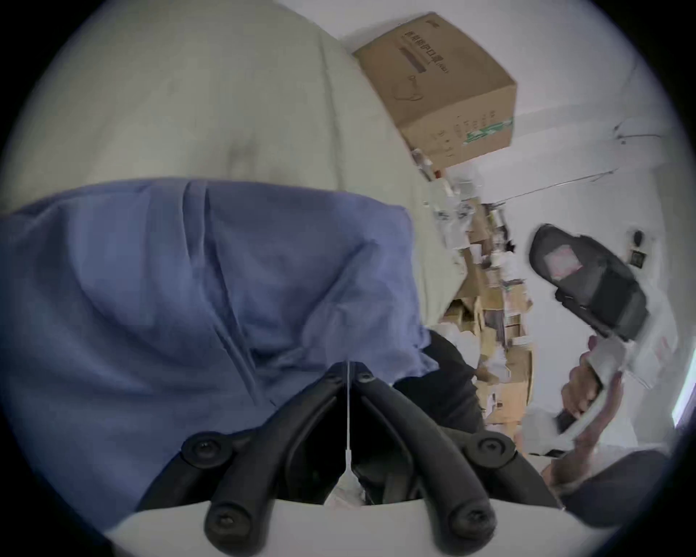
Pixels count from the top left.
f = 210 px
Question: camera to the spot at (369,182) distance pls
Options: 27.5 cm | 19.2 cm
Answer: 27.5 cm

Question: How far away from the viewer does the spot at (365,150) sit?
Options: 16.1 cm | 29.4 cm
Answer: 29.4 cm

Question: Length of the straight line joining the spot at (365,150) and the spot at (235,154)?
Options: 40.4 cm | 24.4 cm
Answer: 24.4 cm

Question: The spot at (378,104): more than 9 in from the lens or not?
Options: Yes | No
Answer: Yes

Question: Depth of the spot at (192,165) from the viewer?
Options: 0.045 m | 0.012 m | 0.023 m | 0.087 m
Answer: 0.087 m

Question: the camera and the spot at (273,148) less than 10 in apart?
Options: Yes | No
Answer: Yes

